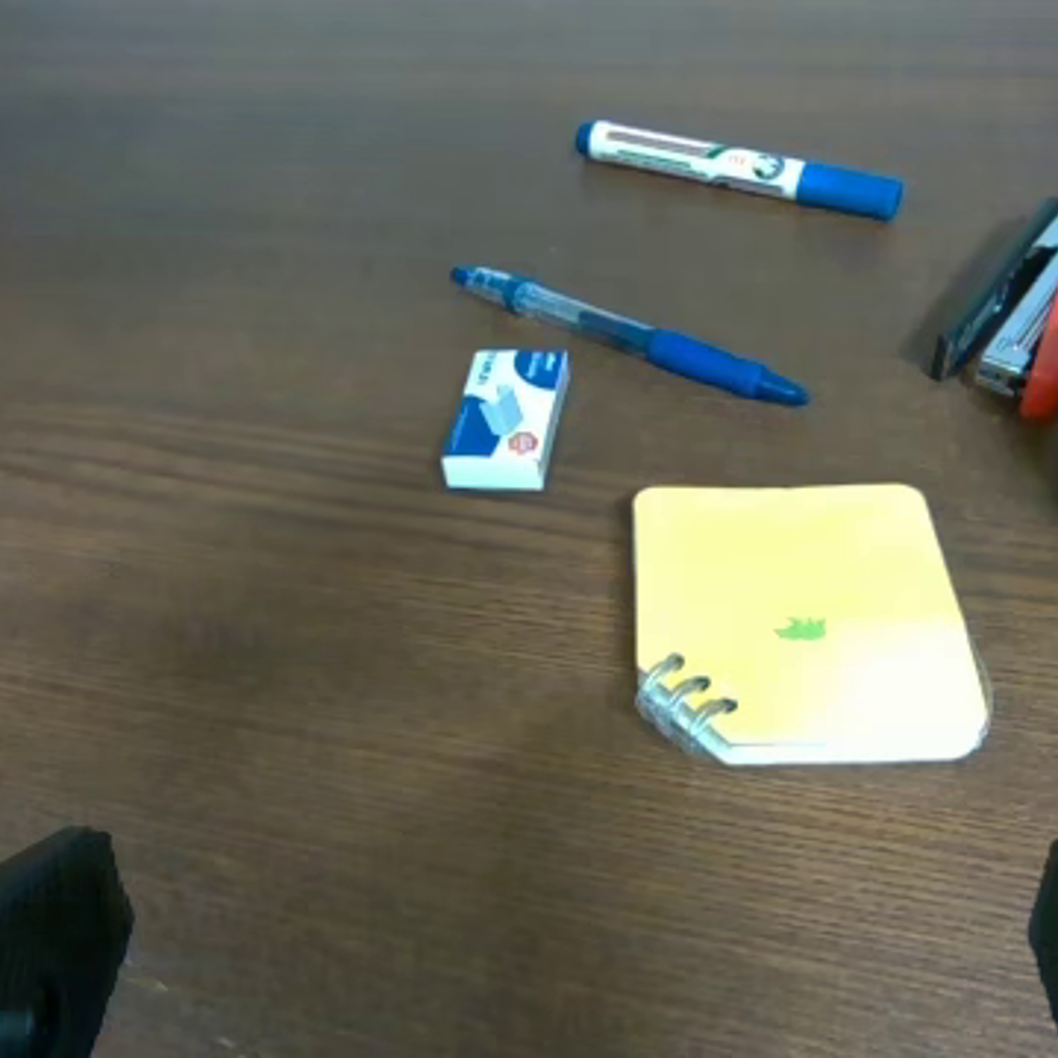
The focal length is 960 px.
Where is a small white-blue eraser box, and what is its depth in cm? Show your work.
Location: (495, 456)
Edge pixels: (460, 407), (555, 430)
Apparent span = sqrt((555 - 460)**2 + (430 - 407)**2) = 98 px
True span ~ 3.1 cm
Distance = focal length * true span / apparent span = 960 * 3.1 / 98 = 30.4 cm
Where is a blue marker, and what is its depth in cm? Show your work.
Location: (750, 171)
Edge pixels: (576, 136), (899, 201)
Apparent span = sqrt((899 - 576)**2 + (201 - 136)**2) = 329 px
True span ~ 14.1 cm
Distance = focal length * true span / apparent span = 960 * 14.1 / 329 = 41.1 cm
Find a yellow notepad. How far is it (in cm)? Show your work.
Location: (797, 598)
Edge pixels: (639, 627), (963, 622)
Apparent span = sqrt((963 - 639)**2 + (627 - 622)**2) = 324 px
True span ~ 8.0 cm
Distance = focal length * true span / apparent span = 960 * 8.0 / 324 = 23.7 cm
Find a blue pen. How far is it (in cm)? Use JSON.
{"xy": [671, 351], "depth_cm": 31.8}
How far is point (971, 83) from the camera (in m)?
0.442
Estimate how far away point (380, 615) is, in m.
0.268
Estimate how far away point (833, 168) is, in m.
0.373
